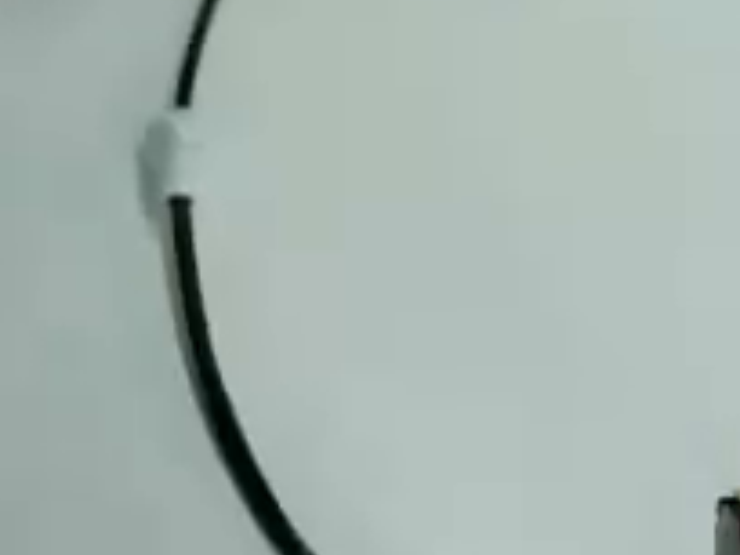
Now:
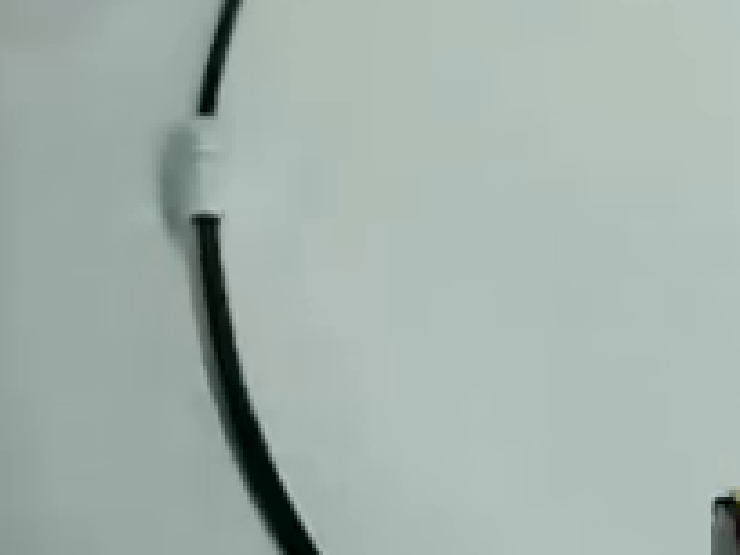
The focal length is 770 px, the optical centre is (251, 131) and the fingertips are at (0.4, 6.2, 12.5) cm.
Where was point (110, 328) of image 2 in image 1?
[93, 306]
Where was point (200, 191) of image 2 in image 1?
[177, 179]
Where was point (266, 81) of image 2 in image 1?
[242, 76]
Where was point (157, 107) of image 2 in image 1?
[137, 100]
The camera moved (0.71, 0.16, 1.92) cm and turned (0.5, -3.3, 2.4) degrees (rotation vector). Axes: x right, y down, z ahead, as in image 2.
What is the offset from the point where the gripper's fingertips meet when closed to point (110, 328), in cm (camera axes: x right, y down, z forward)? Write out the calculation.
Same point in image 1: (93, 306)
Lens distortion: small
Corrected for the turn = (93, 306) rotated by (-0.5, 3.3, -2.4) degrees = (146, 317)
Disparity in x = 146 - 110 = 36 px
Pixels from centre = 146 - 251 = -105 px
Depth = (focal length * move right - pixels from centre * move ahead) / disparity = (770 * 0.71 - (-105) * 1.92) / 36 = (546.7 - (-201.6)) / 36 = 748.3 / 36 = 20.8 cm
Right of the camera ~ -3.9 cm
Down from the camera ~ 5.5 cm
Offset = (right, down, depth) - fingertips = (-3.9, 5.5, 20.8) - (0.4, 6.2, 12.5) = (-4.3, -0.7, 8.3) cm
If I closed now, would that point be between the fingertips? no
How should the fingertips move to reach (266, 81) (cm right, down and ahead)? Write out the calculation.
Same point in image 1: (242, 76)
Lens distortion: small
Corrected for the turn = (242, 76) rotated by (-0.5, 3.3, -2.4) degrees = (284, 82)
Disparity in x = 284 - 266 = 18 px
Pixels from centre = 284 - 251 = 33 px
Depth = (focal length * move right - pixels from centre * move ahead) / disparity = (770 * 0.71 - 33 * 1.92) / 18 = (546.7 - 63.36) / 18 = 483.34 / 18 = 26.9 cm
Right of the camera = (x - centre x) * depth / focal length = (266 - 251) * 26.9 / 770 = 0.5 cm
Down from the camera = (y - centre y) * depth / focal length = (81 - 131) * 26.9 / 770 = -1.7 cm
Offset = (right, down, depth) - fingertips = (0.5, -1.7, 26.9) - (0.4, 6.2, 12.5) = (0.1, -7.9, 14.4) cm
If I closed now, would that point be between the fingertips? no
